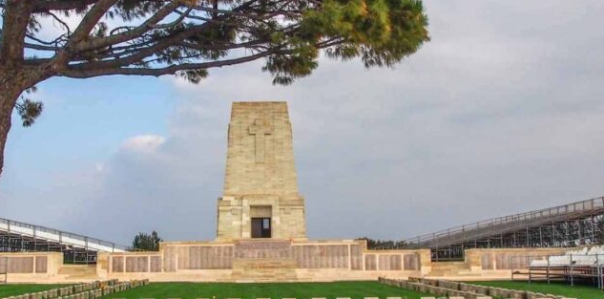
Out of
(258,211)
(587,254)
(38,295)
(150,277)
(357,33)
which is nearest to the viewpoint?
(357,33)

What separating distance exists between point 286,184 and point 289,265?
7.75 meters

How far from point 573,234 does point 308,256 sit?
60.4 feet

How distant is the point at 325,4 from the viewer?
30.2 feet

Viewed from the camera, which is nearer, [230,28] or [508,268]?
[230,28]

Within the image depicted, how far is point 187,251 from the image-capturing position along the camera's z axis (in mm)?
28485

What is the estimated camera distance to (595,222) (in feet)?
122

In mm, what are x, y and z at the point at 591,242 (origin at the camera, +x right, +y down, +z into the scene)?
(13487, 4312, 37491)

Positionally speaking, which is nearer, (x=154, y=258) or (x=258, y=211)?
(x=154, y=258)

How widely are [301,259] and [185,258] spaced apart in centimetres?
421

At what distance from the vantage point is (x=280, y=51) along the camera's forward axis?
10.7m

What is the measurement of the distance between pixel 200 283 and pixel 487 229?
65.9 feet

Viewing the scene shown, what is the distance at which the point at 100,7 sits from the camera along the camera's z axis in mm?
9644

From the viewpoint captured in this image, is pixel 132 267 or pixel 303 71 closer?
pixel 303 71

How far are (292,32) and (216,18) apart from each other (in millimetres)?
1145

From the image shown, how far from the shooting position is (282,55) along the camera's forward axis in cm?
1174

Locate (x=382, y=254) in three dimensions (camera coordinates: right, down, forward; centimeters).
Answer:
(284, 374, 2823)

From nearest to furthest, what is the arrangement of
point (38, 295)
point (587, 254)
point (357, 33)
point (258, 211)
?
1. point (357, 33)
2. point (38, 295)
3. point (587, 254)
4. point (258, 211)

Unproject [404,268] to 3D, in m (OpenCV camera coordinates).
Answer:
(3.61, 4.22, 28.13)

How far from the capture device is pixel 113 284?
2058 centimetres

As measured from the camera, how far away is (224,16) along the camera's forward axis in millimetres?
10679

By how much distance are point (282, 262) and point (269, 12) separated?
59.7 feet

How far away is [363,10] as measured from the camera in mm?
9085
